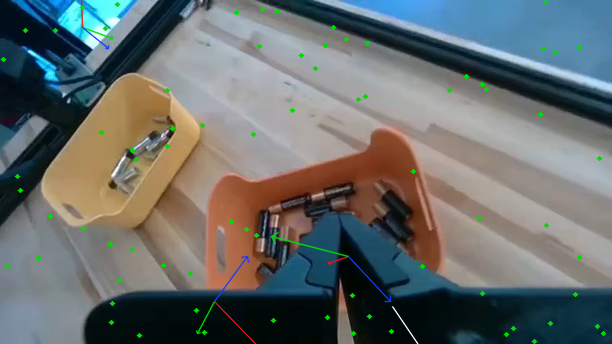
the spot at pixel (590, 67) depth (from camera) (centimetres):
100.8
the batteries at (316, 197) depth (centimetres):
35.1
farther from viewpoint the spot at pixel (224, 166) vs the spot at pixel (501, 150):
spot at pixel (224, 166)
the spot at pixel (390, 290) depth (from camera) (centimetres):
5.8
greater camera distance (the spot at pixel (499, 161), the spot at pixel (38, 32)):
spot at pixel (38, 32)
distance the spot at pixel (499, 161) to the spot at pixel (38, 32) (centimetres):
106.3
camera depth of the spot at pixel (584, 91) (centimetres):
29.1
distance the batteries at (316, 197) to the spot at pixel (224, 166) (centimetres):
14.9
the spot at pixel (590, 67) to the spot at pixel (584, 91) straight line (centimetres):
100.7
